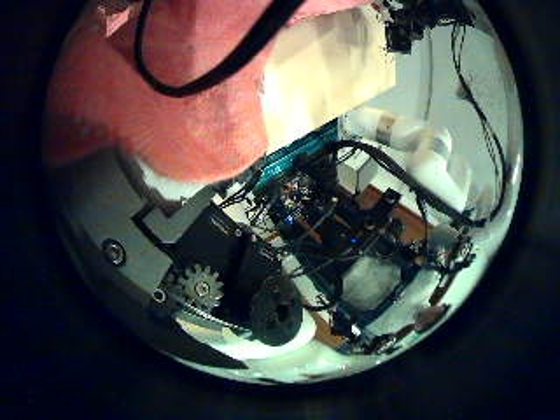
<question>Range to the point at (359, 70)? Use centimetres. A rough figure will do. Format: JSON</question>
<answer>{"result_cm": 31}</answer>
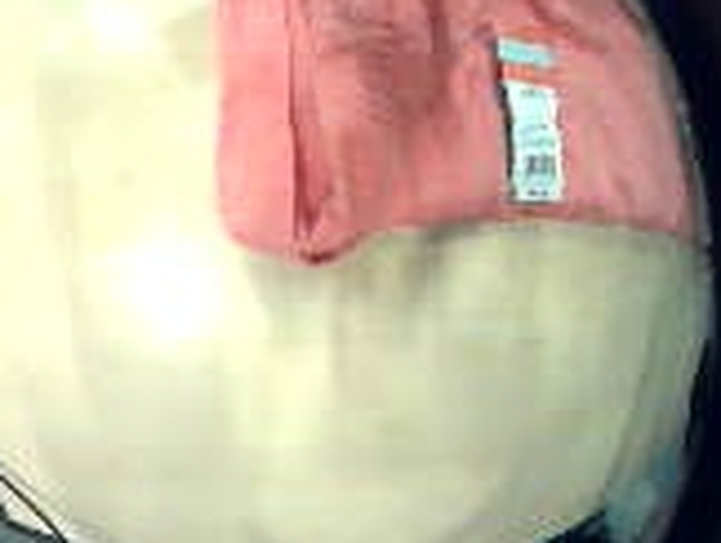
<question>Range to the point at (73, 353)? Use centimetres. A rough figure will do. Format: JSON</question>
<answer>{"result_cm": 17}</answer>
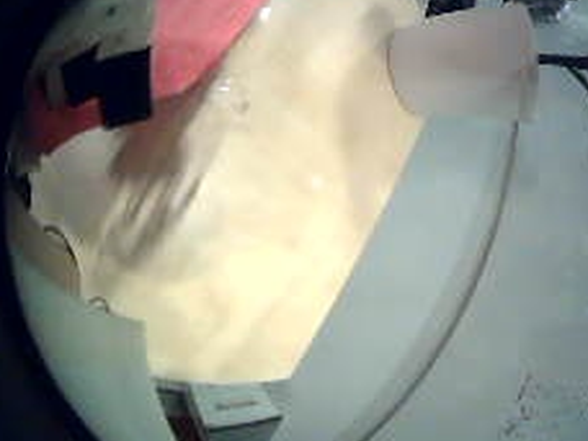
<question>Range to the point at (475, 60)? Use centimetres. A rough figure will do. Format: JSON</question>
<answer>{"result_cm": 10}</answer>
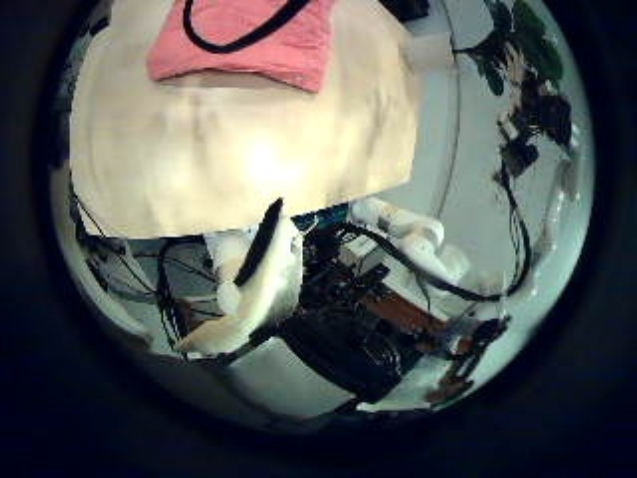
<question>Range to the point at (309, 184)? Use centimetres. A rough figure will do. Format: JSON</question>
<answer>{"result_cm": 37}</answer>
